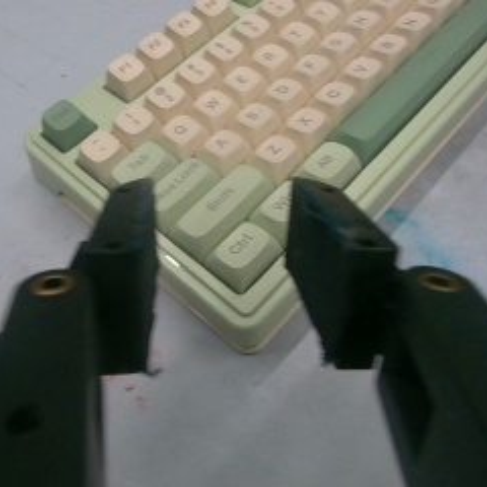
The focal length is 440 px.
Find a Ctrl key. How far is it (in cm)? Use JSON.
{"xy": [242, 258], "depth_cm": 14.7}
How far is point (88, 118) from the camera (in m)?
0.195
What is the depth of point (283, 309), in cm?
15.3
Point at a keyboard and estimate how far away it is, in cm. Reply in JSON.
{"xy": [272, 92], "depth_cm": 18.6}
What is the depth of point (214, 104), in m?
0.187
